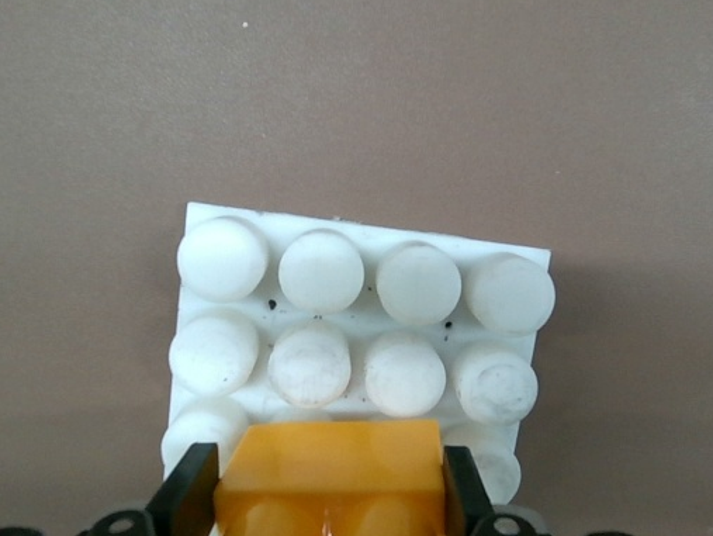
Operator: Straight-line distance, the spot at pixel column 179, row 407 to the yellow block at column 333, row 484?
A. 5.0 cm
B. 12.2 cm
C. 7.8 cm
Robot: C.
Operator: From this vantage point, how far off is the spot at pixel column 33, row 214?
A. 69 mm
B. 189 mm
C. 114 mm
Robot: B.
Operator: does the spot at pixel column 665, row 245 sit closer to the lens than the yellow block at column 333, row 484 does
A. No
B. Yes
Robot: A.
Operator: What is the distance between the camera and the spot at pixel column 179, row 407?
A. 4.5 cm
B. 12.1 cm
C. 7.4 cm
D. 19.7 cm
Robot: D.
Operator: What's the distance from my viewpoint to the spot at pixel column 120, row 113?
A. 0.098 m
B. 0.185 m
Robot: B.
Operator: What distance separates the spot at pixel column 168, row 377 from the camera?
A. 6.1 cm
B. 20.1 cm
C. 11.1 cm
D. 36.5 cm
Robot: B.
